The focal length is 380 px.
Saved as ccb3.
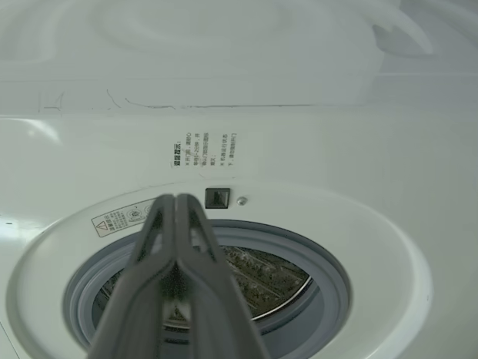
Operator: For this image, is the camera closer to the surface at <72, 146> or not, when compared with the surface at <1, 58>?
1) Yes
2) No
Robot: 1)
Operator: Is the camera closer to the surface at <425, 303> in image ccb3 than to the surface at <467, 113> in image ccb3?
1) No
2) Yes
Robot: 1)
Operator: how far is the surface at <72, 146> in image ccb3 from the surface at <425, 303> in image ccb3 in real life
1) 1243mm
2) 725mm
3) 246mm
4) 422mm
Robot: 4)
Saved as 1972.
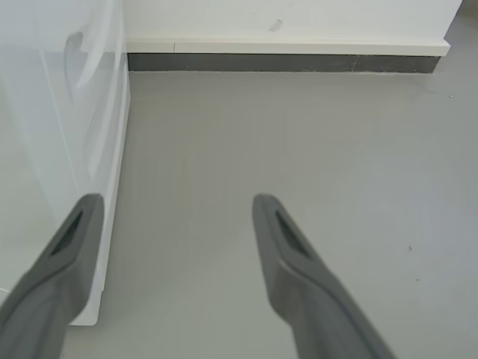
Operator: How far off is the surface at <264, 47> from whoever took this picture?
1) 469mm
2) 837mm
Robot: 2)
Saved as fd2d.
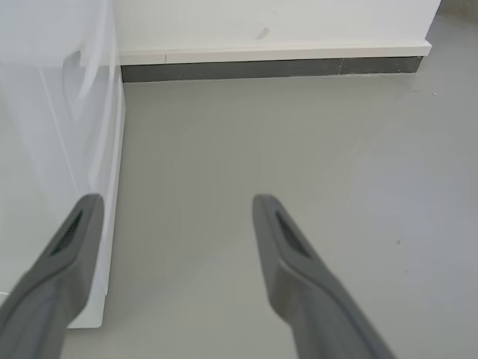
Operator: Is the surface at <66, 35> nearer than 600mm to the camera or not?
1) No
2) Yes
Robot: 2)
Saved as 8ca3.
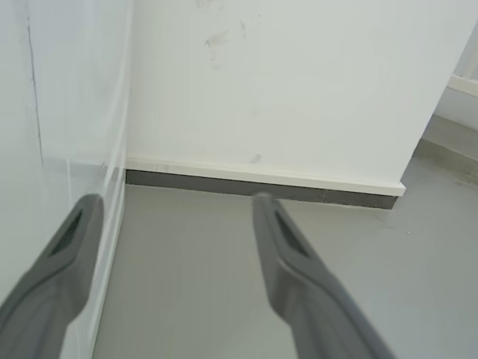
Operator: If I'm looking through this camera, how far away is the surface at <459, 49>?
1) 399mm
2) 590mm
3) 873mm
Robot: 3)
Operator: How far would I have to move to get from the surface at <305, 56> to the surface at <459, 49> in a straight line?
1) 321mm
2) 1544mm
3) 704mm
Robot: 1)
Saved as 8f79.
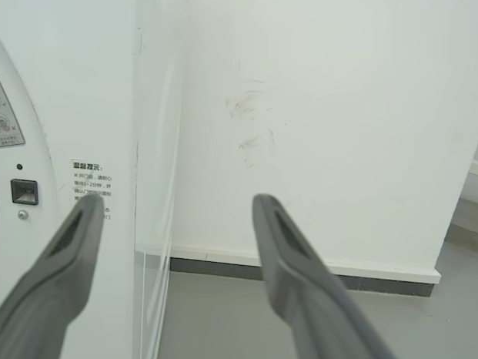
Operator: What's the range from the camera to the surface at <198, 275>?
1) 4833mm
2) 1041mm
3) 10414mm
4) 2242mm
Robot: 2)
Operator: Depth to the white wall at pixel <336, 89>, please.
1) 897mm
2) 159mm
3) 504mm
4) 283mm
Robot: 1)
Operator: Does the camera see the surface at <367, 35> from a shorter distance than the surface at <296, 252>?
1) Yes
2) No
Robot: 2)
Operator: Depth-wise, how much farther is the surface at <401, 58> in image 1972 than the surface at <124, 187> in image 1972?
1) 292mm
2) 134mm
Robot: 1)
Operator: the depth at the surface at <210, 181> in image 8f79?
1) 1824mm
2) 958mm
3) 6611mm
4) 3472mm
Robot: 2)
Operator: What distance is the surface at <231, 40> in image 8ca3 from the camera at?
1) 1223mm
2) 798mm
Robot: 2)
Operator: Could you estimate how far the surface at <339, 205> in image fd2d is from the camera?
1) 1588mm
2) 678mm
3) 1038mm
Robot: 2)
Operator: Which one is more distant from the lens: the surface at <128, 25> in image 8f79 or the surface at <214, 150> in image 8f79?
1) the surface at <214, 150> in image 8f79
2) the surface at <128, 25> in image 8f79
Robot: 1)
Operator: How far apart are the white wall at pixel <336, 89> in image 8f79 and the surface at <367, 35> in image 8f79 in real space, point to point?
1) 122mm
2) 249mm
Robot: 1)
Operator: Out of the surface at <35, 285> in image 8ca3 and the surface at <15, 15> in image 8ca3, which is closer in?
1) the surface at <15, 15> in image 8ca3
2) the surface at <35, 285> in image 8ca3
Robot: 2)
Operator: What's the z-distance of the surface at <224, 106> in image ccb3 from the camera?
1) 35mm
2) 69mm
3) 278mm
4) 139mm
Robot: 3)
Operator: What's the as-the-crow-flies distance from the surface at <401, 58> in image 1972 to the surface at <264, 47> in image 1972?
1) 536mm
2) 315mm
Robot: 2)
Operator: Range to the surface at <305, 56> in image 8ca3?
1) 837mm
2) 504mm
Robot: 1)
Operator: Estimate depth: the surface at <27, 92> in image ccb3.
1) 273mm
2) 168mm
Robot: 1)
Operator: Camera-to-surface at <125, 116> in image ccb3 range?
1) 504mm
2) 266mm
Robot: 2)
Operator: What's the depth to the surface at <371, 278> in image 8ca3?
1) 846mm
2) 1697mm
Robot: 1)
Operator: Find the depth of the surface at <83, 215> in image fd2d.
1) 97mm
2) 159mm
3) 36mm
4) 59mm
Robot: 1)
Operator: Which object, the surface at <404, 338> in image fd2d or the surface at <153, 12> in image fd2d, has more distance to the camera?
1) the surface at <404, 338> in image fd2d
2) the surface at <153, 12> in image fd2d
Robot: 2)
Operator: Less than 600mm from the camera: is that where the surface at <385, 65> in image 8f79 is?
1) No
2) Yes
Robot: 1)
